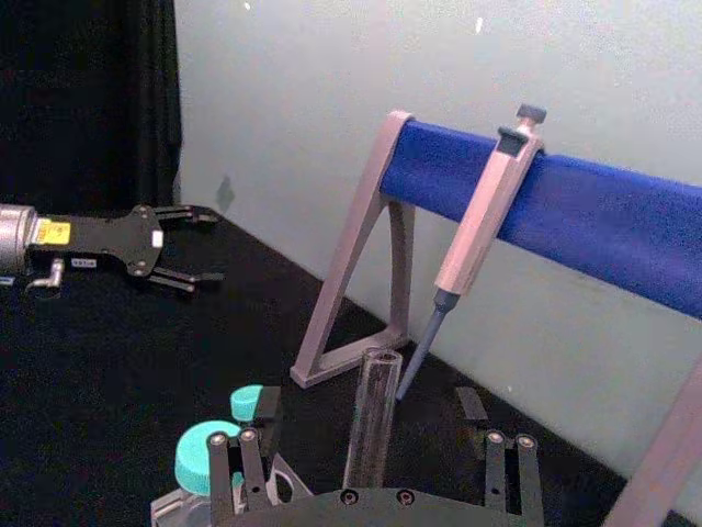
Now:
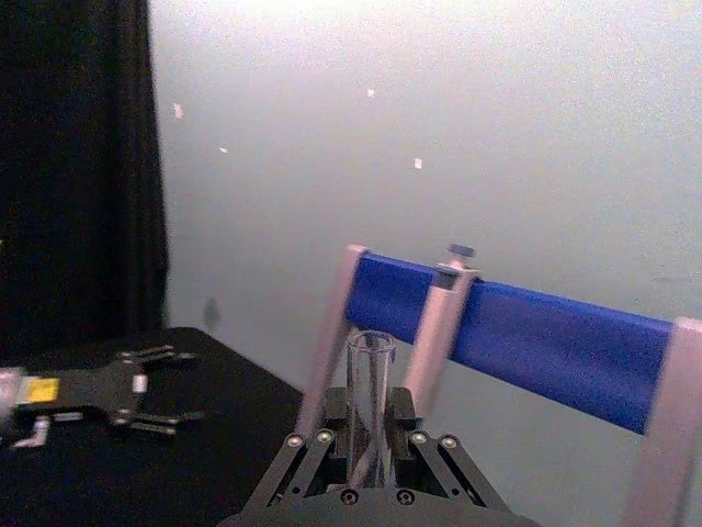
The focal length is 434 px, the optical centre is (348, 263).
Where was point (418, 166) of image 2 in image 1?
[480, 27]
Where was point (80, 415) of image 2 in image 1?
[95, 263]
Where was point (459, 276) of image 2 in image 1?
[525, 141]
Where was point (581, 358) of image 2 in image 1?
[657, 242]
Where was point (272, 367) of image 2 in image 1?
[288, 251]
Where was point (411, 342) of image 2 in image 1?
[458, 218]
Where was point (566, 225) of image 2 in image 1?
[649, 104]
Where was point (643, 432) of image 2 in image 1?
out of view
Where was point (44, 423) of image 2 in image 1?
[60, 266]
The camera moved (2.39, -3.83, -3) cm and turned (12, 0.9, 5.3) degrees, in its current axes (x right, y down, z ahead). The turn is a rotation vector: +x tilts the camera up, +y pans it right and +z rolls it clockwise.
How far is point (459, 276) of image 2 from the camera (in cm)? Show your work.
Same point in image 1: (525, 141)
Lens distortion: small
Without the rotation = (525, 141) rotated by (-12, -0.9, -5.3) degrees = (503, 221)
Disparity in y = 221 - 276 = -55 px
Pixels from centre = 221 - 263 = -42 px
Depth = (focal length * move down - pixels from centre * move ahead) / disparity = (434 * (-3.83) - (-42) * (-3)) / (-55) = (-1662.22 - 126) / (-55) = -1788.22 / (-55) = 32.5 cm
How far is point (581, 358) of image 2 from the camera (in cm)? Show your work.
Same point in image 1: (657, 242)
Lens distortion: small
Without the rotation = (657, 242) rotated by (-12, -0.9, -5.3) degrees = (649, 305)
Disparity in x = 649 - 581 = 68 px
Pixels from centre = 649 - 348 = 301 px
Depth = (focal length * move right - pixels from centre * move ahead) / disparity = (434 * 2.39 - 301 * (-3)) / 68 = (1037.26 - (-903)) / 68 = 1940.26 / 68 = 28.5 cm
